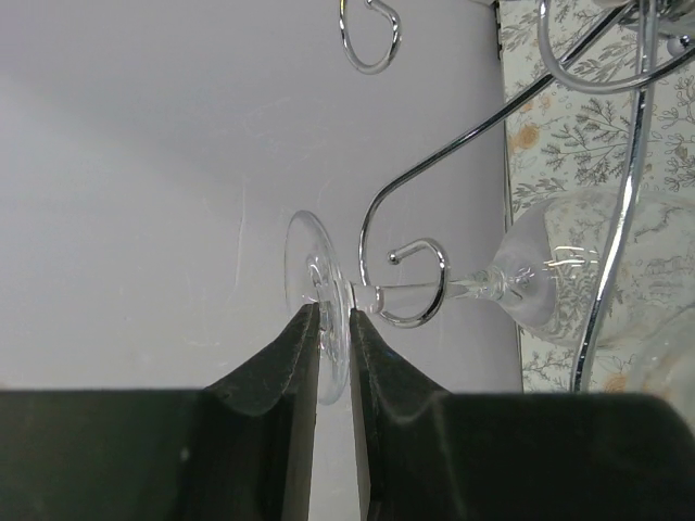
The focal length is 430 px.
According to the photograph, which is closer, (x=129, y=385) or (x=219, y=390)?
(x=219, y=390)

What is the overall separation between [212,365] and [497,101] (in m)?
0.49

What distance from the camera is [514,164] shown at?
20.56 inches

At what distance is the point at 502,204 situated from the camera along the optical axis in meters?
0.56

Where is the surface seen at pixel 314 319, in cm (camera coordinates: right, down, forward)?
(-0.7, 1.6, 12.7)

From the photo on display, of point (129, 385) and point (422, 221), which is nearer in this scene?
point (129, 385)

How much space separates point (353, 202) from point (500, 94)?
0.914 ft

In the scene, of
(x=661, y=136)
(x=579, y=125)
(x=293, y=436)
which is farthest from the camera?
(x=579, y=125)

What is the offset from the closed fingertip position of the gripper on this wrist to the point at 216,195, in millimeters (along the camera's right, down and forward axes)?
(-116, -84, 258)

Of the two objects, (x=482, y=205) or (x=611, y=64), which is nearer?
(x=611, y=64)

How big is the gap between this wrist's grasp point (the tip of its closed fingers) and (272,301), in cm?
28.6

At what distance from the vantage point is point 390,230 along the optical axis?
49.1 cm

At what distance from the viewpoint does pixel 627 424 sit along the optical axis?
3.2 cm

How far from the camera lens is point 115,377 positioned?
0.36 m

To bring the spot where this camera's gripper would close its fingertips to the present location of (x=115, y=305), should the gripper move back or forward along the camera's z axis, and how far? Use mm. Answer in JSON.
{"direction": "forward", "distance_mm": 215}

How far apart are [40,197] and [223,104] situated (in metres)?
0.18

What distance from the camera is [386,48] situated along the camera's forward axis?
1.631 feet

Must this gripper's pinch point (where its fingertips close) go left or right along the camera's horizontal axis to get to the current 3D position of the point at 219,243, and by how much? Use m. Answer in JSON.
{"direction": "left", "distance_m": 0.112}

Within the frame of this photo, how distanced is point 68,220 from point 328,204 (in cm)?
24.1

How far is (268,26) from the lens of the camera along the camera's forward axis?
17.07 inches

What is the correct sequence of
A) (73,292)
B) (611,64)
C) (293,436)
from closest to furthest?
(293,436) < (73,292) < (611,64)

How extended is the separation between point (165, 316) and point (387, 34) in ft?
1.31

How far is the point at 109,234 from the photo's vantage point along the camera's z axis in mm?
364

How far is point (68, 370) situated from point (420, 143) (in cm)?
43.1

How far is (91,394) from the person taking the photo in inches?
1.31

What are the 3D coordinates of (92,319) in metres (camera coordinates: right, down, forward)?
(-0.207, 0.046, 0.355)

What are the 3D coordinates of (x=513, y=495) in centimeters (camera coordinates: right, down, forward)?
(1.2, 1.6, 2.9)
